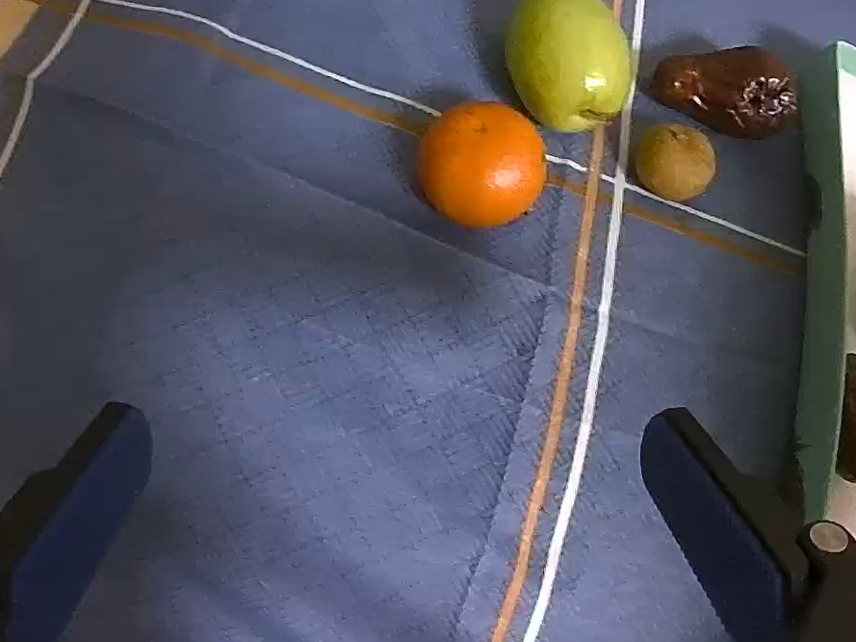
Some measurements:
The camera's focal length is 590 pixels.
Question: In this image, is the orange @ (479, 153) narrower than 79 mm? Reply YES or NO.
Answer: YES

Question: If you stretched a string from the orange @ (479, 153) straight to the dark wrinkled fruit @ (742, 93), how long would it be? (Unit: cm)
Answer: Around 10.2 cm, point to point.

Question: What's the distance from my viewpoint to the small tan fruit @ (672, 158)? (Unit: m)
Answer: Estimated at 0.164 m.

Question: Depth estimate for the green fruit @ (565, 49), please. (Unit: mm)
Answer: Approximately 158 mm.

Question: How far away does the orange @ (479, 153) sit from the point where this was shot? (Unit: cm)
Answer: Close to 15.0 cm.

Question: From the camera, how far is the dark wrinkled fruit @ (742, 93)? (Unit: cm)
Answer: The camera is 17.1 cm from the dark wrinkled fruit @ (742, 93).

